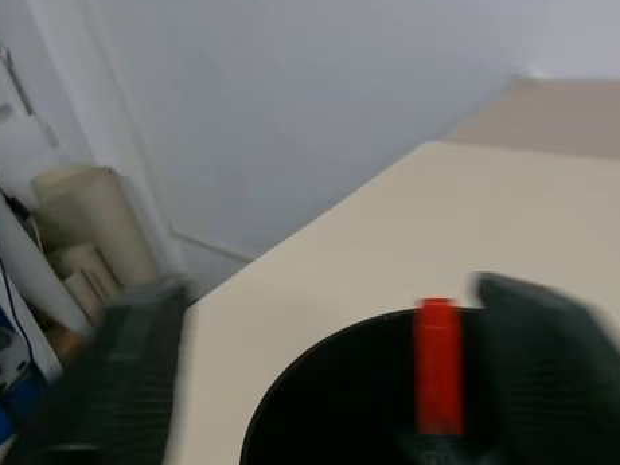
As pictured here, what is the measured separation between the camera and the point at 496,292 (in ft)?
0.311

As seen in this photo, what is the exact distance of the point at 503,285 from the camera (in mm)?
92

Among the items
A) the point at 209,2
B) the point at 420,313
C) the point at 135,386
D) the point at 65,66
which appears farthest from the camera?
the point at 65,66

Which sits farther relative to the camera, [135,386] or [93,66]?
[93,66]

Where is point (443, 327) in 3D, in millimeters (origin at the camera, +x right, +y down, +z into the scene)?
(31, 22, 125)

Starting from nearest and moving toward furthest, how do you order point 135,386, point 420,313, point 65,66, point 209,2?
point 135,386 → point 420,313 → point 209,2 → point 65,66

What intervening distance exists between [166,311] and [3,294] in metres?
1.027

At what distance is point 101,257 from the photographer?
1.276 metres

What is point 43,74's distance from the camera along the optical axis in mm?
1172

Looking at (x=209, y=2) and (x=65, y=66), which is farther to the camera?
(x=65, y=66)

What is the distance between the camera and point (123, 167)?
1.262 meters

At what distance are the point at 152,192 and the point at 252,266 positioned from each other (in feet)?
3.312

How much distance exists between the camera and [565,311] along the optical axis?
7.8 centimetres

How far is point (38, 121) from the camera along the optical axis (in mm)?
1325

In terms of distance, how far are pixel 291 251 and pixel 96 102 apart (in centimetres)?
97.2

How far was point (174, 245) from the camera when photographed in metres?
1.400

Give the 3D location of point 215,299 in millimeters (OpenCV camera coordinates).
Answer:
(-64, 46, 359)

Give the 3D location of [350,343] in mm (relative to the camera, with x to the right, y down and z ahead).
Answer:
(11, 32, 151)

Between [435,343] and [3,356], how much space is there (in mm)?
1286

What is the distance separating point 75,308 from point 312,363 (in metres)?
1.165

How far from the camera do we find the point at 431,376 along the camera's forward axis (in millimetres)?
127

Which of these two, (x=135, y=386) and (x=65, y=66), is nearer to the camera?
(x=135, y=386)

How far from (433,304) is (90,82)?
121.7 cm
